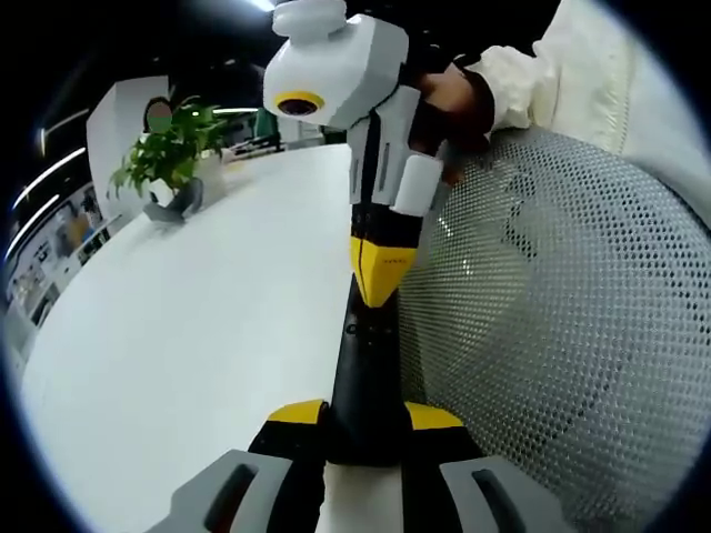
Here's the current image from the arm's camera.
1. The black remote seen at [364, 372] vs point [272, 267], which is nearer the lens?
the black remote seen at [364, 372]
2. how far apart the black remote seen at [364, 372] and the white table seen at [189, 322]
7.1 inches
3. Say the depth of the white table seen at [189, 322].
6.9 inches
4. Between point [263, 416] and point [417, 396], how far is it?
3.7 inches
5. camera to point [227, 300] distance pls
7.7 inches
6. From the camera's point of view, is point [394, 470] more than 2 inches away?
yes
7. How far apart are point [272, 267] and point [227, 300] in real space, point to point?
2.4 inches
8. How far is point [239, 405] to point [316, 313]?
3.6 inches
